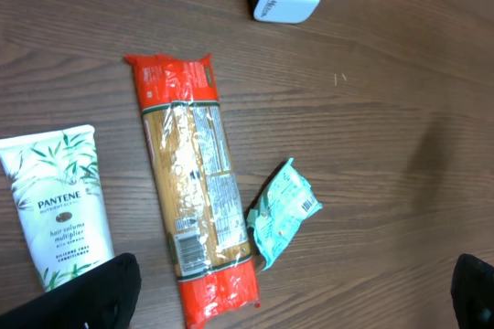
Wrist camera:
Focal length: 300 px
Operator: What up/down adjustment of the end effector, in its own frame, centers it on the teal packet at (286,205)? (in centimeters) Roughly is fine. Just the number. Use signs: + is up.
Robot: -14
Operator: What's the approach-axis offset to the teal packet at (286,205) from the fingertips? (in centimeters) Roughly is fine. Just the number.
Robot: 24
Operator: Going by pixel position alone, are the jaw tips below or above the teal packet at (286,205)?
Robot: below
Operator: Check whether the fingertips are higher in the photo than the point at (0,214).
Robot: no
